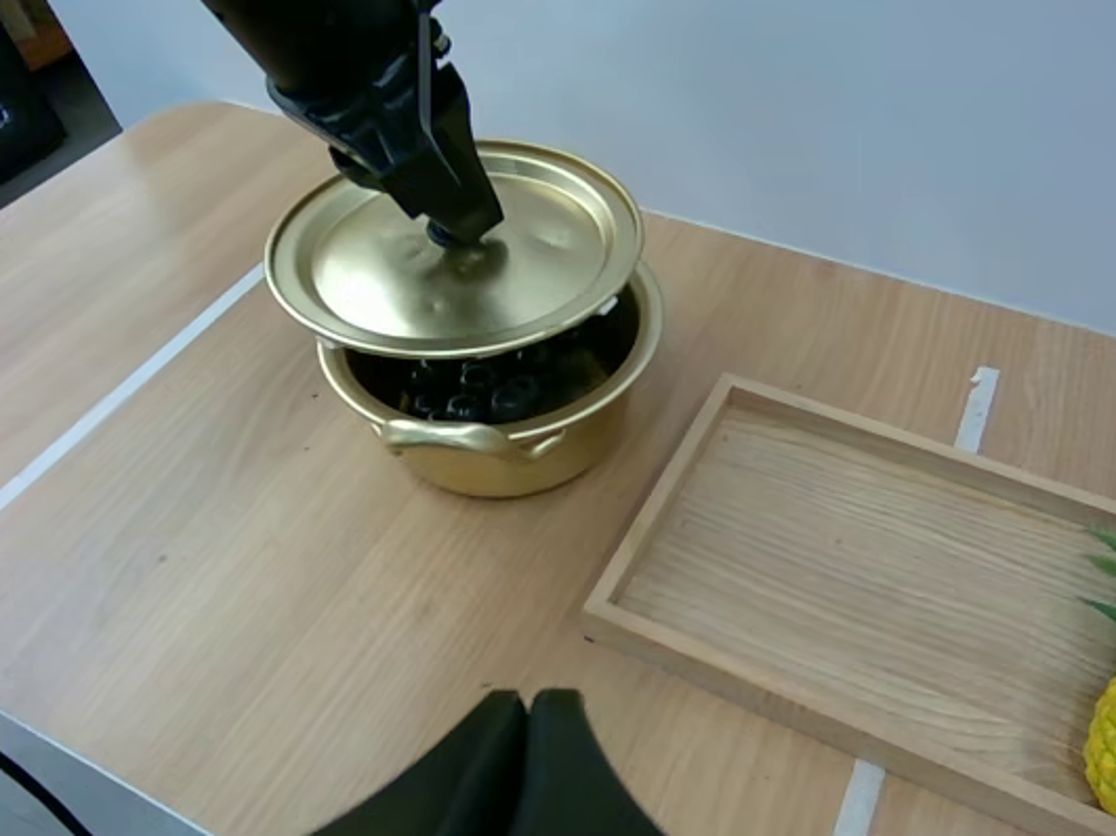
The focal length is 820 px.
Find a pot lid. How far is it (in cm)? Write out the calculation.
Pixel: (358, 274)
Edge pixels: (277, 299), (638, 210)
Apparent span = √((638 − 277)² + (299 − 210)²) = 372 px
Real span ≈ 16.6 cm
Depth = focal length × real span ÷ apparent span = 820 × 16.6 ÷ 372 = 36.6 cm
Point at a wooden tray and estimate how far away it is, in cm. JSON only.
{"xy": [873, 584], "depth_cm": 36.9}
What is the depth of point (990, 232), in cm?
46.5
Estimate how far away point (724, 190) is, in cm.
52.2
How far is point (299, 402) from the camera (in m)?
0.457
